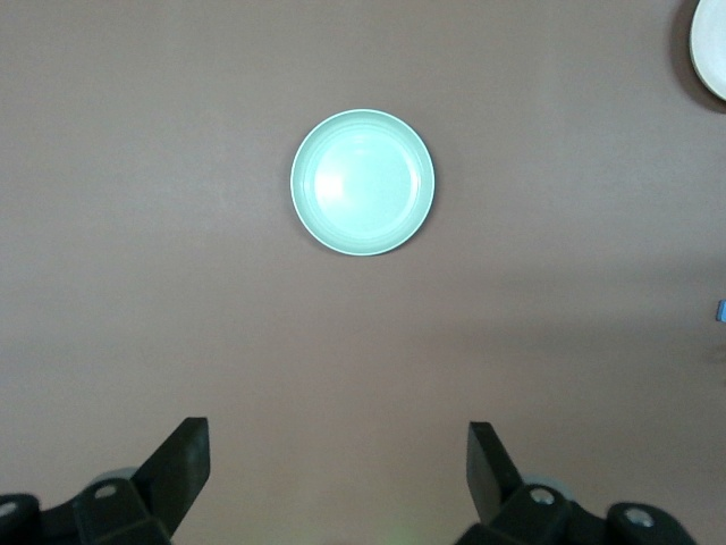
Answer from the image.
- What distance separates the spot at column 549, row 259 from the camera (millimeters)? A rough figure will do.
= 643
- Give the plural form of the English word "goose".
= The plural of "goose" is "geese".
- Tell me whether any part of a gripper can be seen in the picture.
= Yes, black gripper fingers are visible along the bottom edge.
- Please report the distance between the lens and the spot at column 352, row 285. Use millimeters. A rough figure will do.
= 656
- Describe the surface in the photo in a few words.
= A plain, smooth grayish-brown surface.
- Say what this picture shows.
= A round mint-green plate rests on a plain grayish-brown surface, with two black gripper fingers at the bottom and part of a white round object at the top right.
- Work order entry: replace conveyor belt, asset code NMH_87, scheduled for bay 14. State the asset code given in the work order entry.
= The asset code is NMH_87.
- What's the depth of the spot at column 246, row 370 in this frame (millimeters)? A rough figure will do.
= 677
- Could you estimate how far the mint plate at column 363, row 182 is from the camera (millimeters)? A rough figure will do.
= 630
